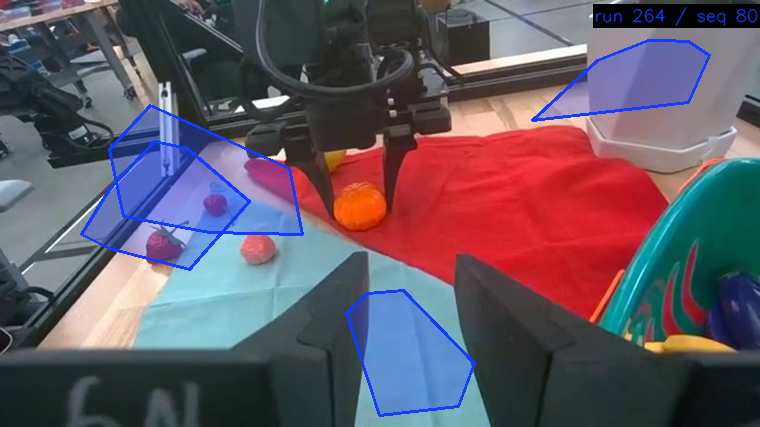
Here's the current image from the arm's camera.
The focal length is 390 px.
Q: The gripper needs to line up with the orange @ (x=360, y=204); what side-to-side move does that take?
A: left 28 mm
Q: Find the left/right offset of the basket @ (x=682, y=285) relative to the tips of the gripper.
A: right 169 mm
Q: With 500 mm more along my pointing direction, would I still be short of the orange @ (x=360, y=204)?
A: nope
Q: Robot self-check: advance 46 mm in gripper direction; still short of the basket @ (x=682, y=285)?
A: yep
